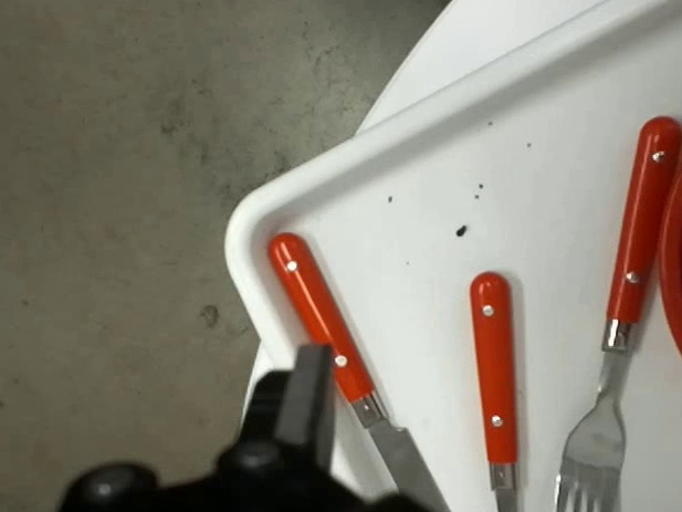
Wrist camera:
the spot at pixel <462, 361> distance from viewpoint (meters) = 0.373
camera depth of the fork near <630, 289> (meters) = 0.331
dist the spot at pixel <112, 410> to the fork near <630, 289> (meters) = 1.186
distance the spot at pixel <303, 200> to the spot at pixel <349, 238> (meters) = 0.030
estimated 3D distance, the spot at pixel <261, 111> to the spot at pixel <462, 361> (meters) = 0.898
